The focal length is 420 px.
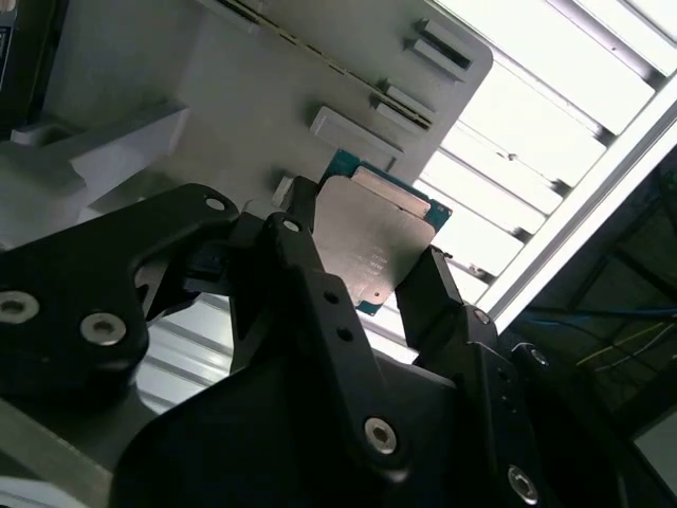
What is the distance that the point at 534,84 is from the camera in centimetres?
25.1

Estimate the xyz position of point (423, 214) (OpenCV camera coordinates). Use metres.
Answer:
(0.029, -0.012, 0.139)

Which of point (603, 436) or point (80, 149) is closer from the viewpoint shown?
point (603, 436)

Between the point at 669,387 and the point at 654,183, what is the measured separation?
0.730 meters

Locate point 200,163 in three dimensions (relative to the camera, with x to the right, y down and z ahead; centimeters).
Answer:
(-8.5, -5.5, 26.1)

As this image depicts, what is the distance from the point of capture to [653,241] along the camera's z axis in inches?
47.06

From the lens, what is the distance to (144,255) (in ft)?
0.261

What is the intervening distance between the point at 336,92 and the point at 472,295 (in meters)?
0.178

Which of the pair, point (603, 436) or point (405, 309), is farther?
point (405, 309)

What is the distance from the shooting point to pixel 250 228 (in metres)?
0.111

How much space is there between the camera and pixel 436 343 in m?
0.121

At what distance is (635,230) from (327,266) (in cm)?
134.5

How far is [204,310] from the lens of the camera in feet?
1.045

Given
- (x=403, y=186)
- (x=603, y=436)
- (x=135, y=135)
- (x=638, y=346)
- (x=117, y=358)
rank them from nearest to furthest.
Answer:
(x=117, y=358) < (x=603, y=436) < (x=403, y=186) < (x=135, y=135) < (x=638, y=346)

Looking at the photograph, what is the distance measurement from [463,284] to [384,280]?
18.0 cm

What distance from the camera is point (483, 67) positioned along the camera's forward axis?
23.7cm

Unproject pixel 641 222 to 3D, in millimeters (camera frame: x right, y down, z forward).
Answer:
(863, -82, 1173)

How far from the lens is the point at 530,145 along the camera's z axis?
0.268 metres

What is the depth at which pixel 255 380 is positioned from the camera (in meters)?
0.071

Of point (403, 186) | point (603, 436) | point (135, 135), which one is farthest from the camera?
point (135, 135)

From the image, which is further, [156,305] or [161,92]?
[161,92]

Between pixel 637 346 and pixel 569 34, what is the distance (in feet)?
4.890

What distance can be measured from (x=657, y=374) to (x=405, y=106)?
168.2 cm
